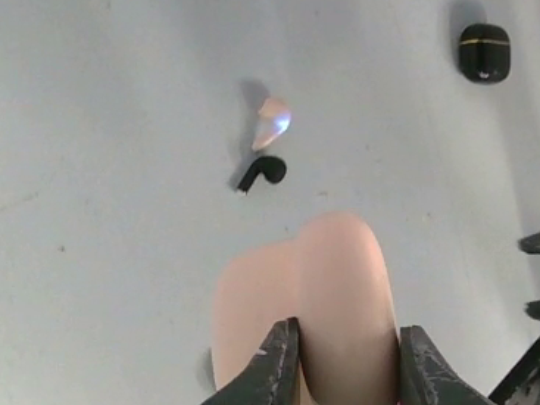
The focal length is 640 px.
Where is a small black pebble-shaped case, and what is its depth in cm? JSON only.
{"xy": [484, 52], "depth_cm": 47.5}
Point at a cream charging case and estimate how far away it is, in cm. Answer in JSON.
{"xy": [324, 273], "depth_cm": 14.3}
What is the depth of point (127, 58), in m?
0.296
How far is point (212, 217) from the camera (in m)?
0.338
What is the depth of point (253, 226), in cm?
35.8
